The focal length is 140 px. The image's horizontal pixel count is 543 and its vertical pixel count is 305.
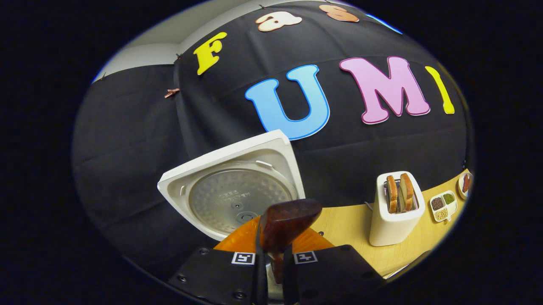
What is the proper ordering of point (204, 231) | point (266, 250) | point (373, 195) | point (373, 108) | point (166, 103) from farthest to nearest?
point (166, 103)
point (373, 195)
point (373, 108)
point (204, 231)
point (266, 250)

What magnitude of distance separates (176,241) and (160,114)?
3.335 feet

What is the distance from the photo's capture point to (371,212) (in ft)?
1.17

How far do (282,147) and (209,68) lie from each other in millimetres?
684

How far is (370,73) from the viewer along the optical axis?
0.31 metres

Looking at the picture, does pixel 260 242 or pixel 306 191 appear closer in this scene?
pixel 260 242

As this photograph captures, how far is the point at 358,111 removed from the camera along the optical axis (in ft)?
1.32

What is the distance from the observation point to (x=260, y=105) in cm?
54.3

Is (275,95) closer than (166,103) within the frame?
Yes

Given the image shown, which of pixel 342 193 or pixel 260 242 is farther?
pixel 342 193

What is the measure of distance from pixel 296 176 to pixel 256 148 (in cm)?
8.2

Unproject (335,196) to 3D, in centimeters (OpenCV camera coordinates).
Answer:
(28.8, 21.0, 54.1)

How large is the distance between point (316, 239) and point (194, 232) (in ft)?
3.61

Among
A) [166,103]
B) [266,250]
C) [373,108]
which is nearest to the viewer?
[266,250]

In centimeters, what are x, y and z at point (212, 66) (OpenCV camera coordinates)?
(-30.2, -51.8, 49.9)

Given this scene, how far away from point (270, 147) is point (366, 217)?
45.9 centimetres

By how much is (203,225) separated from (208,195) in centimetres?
9.6

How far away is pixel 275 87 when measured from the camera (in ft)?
1.60

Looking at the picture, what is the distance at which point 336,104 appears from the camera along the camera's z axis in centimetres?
42.9

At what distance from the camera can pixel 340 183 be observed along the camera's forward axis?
516 mm

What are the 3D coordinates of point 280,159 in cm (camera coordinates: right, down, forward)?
(1.2, 0.7, 20.0)

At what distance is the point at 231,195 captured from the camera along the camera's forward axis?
21.3cm

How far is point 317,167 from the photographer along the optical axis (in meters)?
0.54
